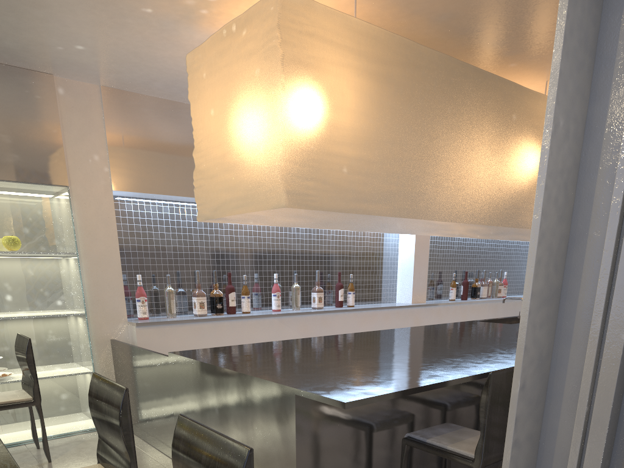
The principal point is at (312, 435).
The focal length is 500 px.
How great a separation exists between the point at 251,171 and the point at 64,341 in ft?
3.42

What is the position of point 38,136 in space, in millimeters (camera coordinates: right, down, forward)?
(-909, -991, 1663)

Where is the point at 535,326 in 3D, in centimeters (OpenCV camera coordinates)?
(26, -13, 59)

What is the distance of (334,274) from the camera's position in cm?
275

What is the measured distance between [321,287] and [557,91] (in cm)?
227

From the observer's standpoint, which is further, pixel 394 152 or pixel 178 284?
pixel 178 284

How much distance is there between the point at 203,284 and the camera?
2.29 meters

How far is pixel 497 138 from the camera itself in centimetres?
157

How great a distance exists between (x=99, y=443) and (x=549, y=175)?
0.92 meters

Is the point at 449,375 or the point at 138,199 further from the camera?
the point at 138,199

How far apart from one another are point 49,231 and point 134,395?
63cm

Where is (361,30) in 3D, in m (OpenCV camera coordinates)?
(0.12, -0.95, 1.17)

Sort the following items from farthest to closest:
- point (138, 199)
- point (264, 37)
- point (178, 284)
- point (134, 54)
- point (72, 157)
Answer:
point (178, 284)
point (138, 199)
point (72, 157)
point (134, 54)
point (264, 37)

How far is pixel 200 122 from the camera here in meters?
1.36

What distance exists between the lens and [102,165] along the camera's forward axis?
5.94 ft

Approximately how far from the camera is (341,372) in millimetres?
1239

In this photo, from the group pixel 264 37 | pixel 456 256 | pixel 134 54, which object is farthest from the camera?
pixel 456 256

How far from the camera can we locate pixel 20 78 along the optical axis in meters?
1.60

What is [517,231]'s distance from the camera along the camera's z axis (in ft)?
8.23

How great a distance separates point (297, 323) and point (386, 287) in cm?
87

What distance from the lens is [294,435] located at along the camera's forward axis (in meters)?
1.10

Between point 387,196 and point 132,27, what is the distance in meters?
0.81

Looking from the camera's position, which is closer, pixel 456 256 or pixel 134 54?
pixel 134 54
